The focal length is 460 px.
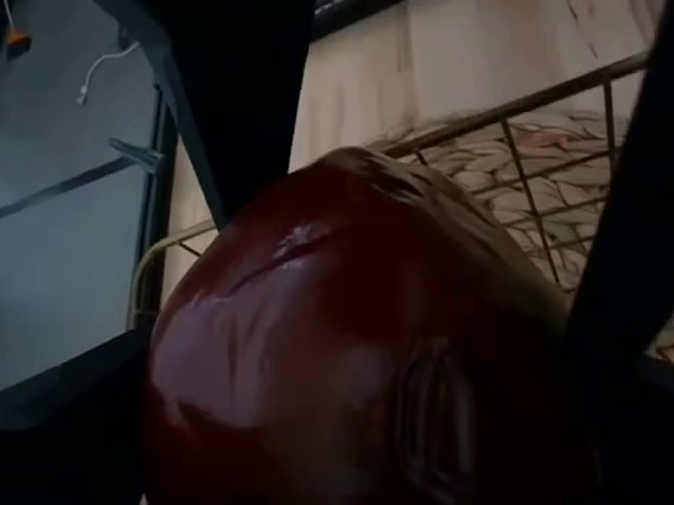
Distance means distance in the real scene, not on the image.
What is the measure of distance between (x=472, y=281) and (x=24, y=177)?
287.1 cm

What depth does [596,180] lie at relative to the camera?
242mm

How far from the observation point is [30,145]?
2.446 meters

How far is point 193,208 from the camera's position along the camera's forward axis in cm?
40.3

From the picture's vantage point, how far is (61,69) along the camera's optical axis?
2558 millimetres

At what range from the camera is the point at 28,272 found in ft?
6.726

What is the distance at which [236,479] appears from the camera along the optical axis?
6.2 centimetres

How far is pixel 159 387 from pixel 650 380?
78 mm

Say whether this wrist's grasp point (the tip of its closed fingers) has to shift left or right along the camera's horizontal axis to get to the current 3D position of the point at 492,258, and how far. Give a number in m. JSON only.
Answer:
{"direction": "right", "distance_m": 0.018}

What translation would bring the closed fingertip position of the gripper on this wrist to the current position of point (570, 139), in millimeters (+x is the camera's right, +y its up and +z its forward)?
(124, 83, 148)

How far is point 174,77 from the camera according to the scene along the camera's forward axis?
0.108m

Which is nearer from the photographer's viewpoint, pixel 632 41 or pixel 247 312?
pixel 247 312

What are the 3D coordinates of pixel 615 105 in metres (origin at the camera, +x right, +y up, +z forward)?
(0.154, 0.081, 0.256)

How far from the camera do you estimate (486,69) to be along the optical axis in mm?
305

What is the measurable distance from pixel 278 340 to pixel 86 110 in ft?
8.673

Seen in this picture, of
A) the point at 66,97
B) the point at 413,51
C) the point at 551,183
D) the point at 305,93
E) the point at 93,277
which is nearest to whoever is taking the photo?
the point at 551,183

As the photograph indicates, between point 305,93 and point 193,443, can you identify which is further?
point 305,93

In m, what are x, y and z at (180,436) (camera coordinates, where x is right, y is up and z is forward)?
(-0.023, -0.027, 0.066)

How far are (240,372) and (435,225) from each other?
3.6 cm

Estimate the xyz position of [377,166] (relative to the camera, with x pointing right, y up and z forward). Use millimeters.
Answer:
(7, 15, 79)

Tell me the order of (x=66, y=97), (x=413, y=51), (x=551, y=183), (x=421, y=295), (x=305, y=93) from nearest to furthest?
(x=421, y=295)
(x=551, y=183)
(x=413, y=51)
(x=305, y=93)
(x=66, y=97)

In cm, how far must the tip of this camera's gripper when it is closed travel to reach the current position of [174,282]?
31.2

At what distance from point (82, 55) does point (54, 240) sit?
1.149 m

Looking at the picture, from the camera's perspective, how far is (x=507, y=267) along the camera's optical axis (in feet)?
0.237

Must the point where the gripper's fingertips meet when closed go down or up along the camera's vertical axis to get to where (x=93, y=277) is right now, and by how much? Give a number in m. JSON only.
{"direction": "down", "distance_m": 0.080}

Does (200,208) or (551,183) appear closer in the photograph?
(551,183)
